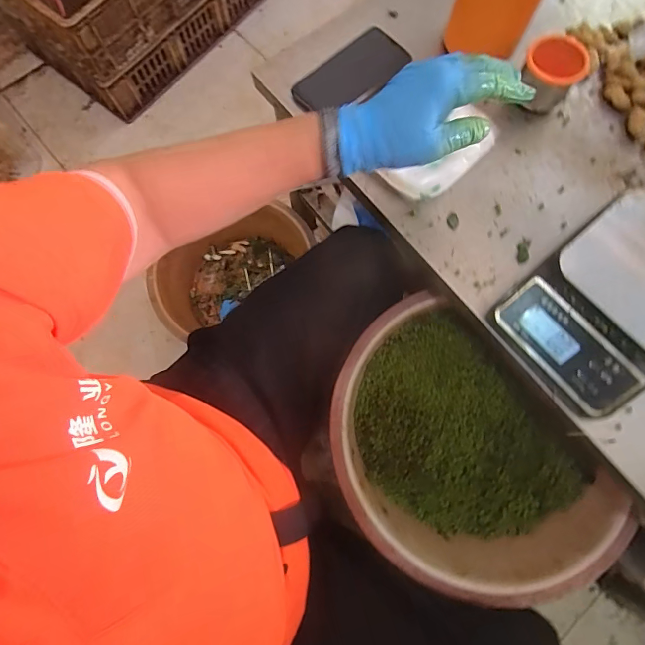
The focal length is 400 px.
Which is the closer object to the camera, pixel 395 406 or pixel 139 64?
pixel 395 406

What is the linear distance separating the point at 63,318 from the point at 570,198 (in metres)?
0.530

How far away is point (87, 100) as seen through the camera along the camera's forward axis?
1107mm

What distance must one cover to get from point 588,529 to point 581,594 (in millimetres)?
448

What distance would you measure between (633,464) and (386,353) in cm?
28.1

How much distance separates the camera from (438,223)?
1.540ft

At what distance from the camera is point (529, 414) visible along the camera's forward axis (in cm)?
52.5

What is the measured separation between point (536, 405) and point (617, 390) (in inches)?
4.86

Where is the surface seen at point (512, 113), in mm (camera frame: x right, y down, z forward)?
(246, -272, 516)

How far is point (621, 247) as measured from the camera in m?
0.406

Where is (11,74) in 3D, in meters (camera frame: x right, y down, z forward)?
(-0.902, -0.718, 1.153)

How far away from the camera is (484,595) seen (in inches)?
17.34

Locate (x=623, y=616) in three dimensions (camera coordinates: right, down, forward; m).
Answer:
(0.567, 0.553, 0.748)

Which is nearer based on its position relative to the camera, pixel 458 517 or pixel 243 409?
pixel 243 409

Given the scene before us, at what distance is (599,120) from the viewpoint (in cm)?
51.2

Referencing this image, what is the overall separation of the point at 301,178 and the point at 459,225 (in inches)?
8.61

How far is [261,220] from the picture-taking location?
0.908 meters

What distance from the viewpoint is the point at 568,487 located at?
0.507 meters

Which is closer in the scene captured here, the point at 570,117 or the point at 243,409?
the point at 243,409

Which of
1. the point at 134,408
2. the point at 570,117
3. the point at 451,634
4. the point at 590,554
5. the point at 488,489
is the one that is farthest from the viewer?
the point at 488,489

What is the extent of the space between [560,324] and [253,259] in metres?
0.696

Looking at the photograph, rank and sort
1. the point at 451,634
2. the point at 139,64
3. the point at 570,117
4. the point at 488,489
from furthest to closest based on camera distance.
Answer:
1. the point at 139,64
2. the point at 488,489
3. the point at 570,117
4. the point at 451,634

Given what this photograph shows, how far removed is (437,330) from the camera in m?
0.527
